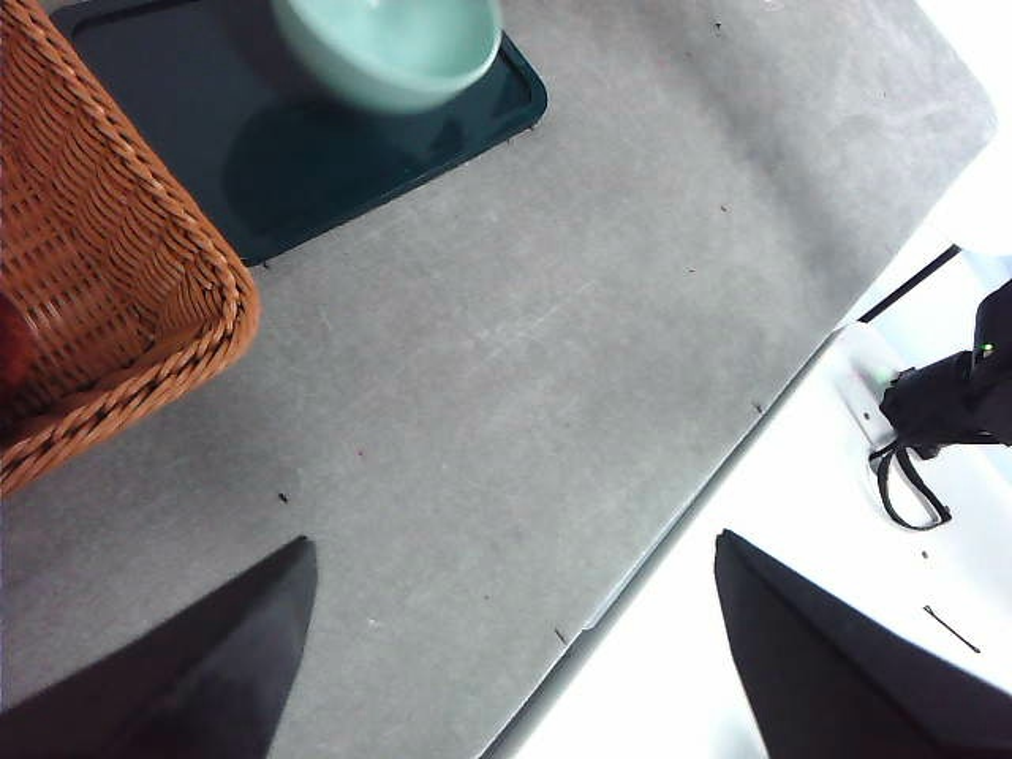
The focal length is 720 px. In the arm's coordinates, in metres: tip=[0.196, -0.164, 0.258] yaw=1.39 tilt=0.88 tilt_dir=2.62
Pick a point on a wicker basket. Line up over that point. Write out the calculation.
Wicker basket: pixel (143, 304)
Spot straight below the gripper: (320, 667)
Gap right in the image ~ -0.101 m
Gap up in the image ~ 0.148 m
Image right, in the arm's axes = (cos(yaw), sin(yaw)) = (cos(1.39), sin(1.39)) = (0.180, 0.984)
Image up, in the arm's axes = (-sin(yaw), cos(yaw)) = (-0.984, 0.180)
Move = gap right * image right + gap up * image up = -0.101 * (0.180, 0.984) + 0.148 * (-0.984, 0.180) = (-0.164, -0.073) m
New position = tip + move = (0.196, -0.164) + (-0.164, -0.073) = (0.032, -0.237) m
Distance to move = sqrt((-0.164)**2 + (-0.073)**2) = 0.180 m
Already lined up (within 0.02 m)? 0.180 >= 0.02, so no
